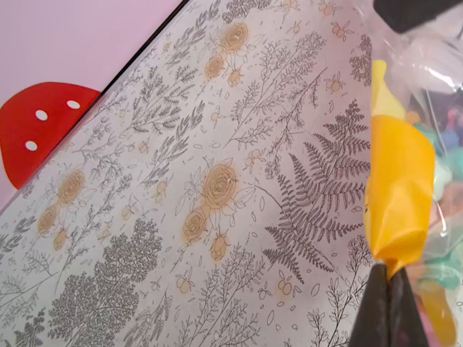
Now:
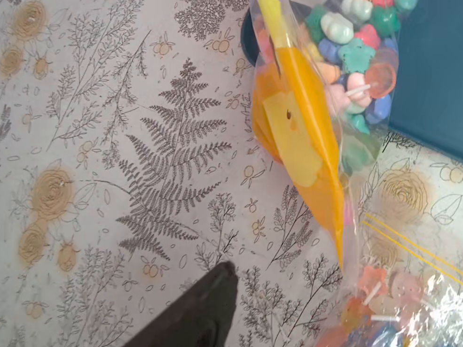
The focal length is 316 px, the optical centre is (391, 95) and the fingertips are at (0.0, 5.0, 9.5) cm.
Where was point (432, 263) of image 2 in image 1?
out of view
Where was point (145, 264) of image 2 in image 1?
[282, 279]
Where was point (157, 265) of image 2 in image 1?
[291, 284]
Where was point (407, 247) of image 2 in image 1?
out of view
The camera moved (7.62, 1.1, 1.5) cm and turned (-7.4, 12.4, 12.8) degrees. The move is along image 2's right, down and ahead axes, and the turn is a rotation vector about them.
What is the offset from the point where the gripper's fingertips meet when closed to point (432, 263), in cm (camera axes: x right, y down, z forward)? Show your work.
Match in image 1: out of view, so can't triangulate
Depth by eye ≈ 22.3 cm
Right of the camera ≈ 2.9 cm
Down from the camera ≈ 11.1 cm
From the fingertips = (right, down, depth) - fingertips = (2.9, 11.1, 22.3) - (0.0, 5.0, 9.5) = (2.9, 6.1, 12.8) cm
Between the fingers? no
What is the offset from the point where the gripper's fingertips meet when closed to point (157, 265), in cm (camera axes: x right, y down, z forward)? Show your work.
Match in image 1: (291, 284)
Lens distortion: small
Without the rotation = (291, 284) rotated by (7.4, -12.4, -12.8) degrees = (262, 269)
Disparity in x = 262 - 157 = 105 px
Pixels from centre = 262 - 391 = -129 px
Depth = (focal length * move right - pixels from centre * move ahead) / disparity = (316 * 7.62 - (-129) * 1.5) / 105 = (2407.92 - (-193.5)) / 105 = 2601.42 / 105 = 24.8 cm
Right of the camera ≈ -18.4 cm
Down from the camera ≈ 12.5 cm
From the fingertips = (right, down, depth) - fingertips = (-18.4, 12.5, 24.8) - (0.0, 5.0, 9.5) = (-18.4, 7.5, 15.3) cm
Between the fingers? no
